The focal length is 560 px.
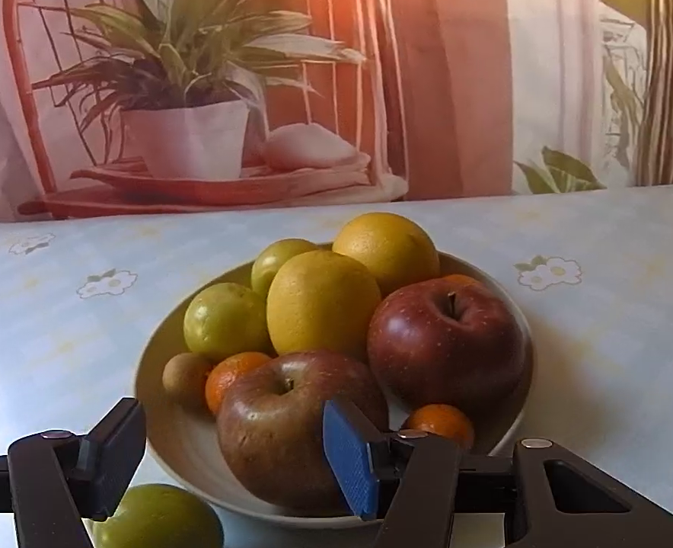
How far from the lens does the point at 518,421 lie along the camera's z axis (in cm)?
21.8

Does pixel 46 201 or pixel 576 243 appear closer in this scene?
pixel 576 243

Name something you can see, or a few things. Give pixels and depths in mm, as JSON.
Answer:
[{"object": "brown kiwi", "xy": [188, 379], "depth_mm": 262}, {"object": "cream bowl", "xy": [177, 447], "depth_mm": 242}]

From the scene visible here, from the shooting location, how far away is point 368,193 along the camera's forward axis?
566mm

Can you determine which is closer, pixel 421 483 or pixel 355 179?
pixel 421 483

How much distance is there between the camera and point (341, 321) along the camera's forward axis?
0.252 m

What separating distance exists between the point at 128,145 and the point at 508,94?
0.391m

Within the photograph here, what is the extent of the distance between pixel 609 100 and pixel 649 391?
342 mm

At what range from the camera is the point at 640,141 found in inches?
19.97

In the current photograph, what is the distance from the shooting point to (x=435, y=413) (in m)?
0.211

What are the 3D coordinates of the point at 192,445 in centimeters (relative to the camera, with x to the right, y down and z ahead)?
(-6.5, 8.0, 25.0)

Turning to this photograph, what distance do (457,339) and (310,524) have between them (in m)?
0.088

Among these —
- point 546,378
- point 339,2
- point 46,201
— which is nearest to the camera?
point 546,378

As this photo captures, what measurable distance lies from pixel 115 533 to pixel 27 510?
4.93 inches

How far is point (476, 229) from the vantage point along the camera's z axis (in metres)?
0.403

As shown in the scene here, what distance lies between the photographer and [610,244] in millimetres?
364

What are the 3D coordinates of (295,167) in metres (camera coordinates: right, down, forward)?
(-0.039, -0.104, 0.554)

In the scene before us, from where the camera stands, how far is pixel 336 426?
0.119 metres
